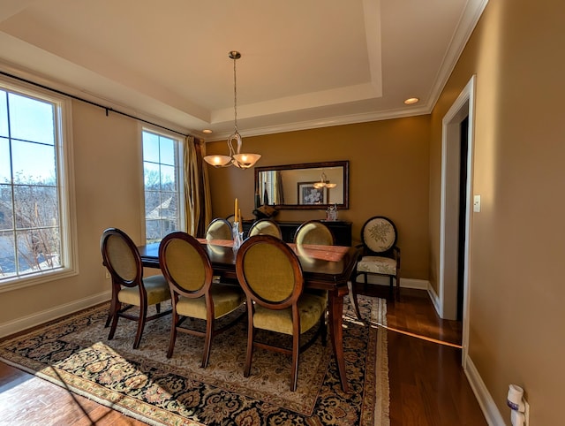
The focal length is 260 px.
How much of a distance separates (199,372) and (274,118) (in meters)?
3.30

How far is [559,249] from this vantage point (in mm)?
924

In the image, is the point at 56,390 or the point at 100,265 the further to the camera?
the point at 100,265

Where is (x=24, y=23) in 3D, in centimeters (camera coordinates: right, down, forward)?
(-200, -147, 204)

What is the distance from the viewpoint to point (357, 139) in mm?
3867

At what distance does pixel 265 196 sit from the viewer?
14.6 feet

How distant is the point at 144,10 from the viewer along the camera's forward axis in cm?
198

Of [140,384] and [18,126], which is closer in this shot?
[140,384]

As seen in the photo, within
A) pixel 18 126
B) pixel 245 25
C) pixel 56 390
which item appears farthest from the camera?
pixel 18 126

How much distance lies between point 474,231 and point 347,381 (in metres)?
1.31

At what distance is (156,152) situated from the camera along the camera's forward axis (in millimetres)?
4059

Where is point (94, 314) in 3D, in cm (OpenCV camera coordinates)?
(-204, 109, 285)

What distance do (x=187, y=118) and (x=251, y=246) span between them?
3.04m

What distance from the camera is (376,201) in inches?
150

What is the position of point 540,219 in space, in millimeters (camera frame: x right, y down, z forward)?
(1019, 26, 1037)

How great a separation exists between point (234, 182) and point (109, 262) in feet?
8.91

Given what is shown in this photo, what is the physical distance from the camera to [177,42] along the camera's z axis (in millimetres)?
2381

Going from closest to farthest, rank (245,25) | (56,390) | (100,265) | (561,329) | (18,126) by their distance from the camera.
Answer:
(561,329) → (56,390) → (245,25) → (18,126) → (100,265)

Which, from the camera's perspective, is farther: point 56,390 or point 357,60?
point 357,60

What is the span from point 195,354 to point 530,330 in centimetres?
209

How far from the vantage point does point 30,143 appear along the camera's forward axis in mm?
2635

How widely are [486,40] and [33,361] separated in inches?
149

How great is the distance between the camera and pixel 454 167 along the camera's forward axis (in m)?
2.62
